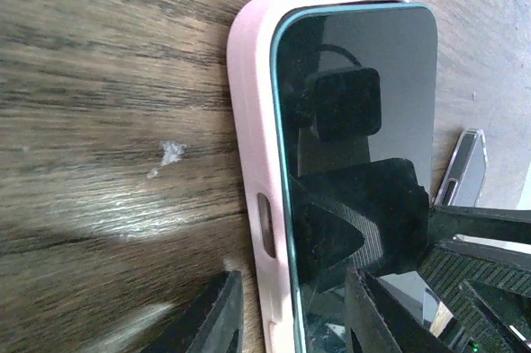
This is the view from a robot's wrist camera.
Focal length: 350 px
In gripper coordinates, the offset from the fingertips to the phone at x=333, y=67 is 0.9 centimeters right, 5.7 centimeters up and 1.4 centimeters forward.
Taken left-right from the claw, the pink case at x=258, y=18 is located 0.7 centimeters left.
